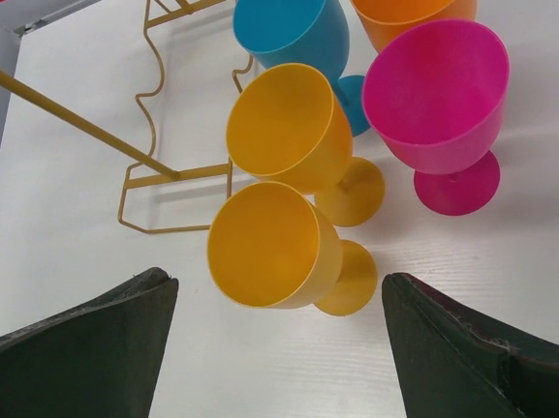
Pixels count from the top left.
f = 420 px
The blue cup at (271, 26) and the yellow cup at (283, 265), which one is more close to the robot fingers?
the yellow cup
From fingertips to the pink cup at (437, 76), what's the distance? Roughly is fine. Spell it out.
twenty-two centimetres
